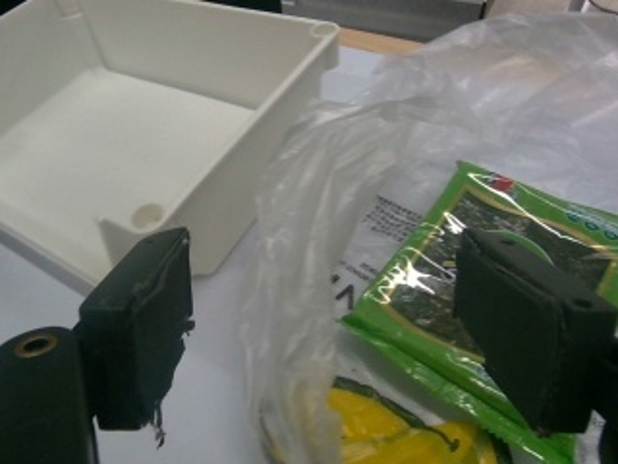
So which is further, the point at [352, 300] or the bag @ [304, 290]?

The farther one is the point at [352, 300].

Verify: the point at [474, 207] has smaller depth from the camera than the point at [578, 153]. Return a boolean.

true

How far is the point at [60, 362] from where the picture was taken, in cm?

Somewhere near 6 centimeters.

Estimate the distance from the camera to the point at [6, 55]. (in cm)

35 centimeters, roughly.

